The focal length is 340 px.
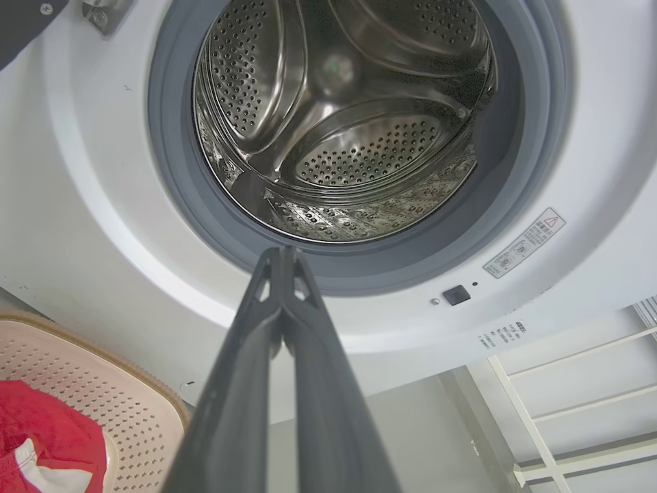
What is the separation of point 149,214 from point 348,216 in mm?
444

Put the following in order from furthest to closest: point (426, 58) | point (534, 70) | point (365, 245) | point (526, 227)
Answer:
point (426, 58) > point (365, 245) > point (526, 227) > point (534, 70)

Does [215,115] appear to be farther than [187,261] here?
Yes

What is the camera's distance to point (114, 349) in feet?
1.511

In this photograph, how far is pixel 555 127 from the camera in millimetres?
272

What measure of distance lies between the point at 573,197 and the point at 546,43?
13.6 cm

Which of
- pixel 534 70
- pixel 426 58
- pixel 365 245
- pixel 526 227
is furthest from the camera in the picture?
pixel 426 58

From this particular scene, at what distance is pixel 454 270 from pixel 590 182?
0.138 meters

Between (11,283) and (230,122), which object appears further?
(230,122)

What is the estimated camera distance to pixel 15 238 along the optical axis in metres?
0.342

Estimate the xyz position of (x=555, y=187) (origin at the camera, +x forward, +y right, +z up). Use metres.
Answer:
(0.308, 0.194, 0.051)

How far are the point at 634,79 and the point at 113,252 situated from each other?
0.480 meters

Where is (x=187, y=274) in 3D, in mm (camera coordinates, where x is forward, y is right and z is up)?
(386, -167, -34)

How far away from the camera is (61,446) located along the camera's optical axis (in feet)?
1.046

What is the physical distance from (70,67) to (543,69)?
36.8 cm

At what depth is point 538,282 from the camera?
35.8cm

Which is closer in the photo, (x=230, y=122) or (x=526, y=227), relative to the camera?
(x=526, y=227)

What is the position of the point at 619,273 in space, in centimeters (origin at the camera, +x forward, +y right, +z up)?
(33.7, 27.0, -2.5)

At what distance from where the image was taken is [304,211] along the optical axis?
72.6 centimetres

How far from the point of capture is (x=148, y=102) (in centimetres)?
27.1

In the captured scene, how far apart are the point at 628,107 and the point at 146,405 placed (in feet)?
1.841

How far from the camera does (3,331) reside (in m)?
0.309

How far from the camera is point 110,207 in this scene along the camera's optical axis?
13.02 inches
